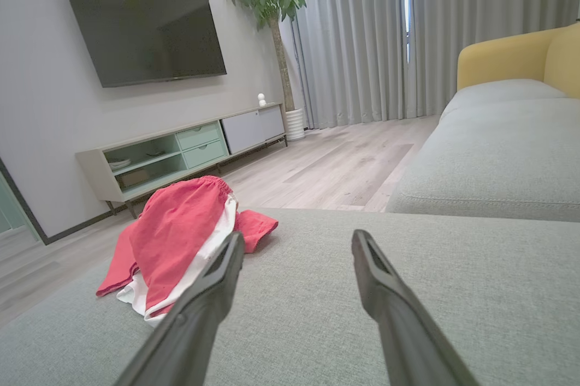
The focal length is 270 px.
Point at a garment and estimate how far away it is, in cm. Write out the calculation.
Location: (179, 239)
Endpoints: (134, 309), (231, 190)
Size in pixels = sqrt((231 - 134)^2 + (309 - 190)^2) = 154 px
True size ≈ 20.5 cm
Depth = focal length * true size / size in pixels = 270 * 20.5 / 154 = 35.9 cm
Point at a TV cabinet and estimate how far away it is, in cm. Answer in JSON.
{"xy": [184, 155], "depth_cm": 208.2}
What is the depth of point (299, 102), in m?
3.834
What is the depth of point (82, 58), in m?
1.740
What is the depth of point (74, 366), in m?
0.253
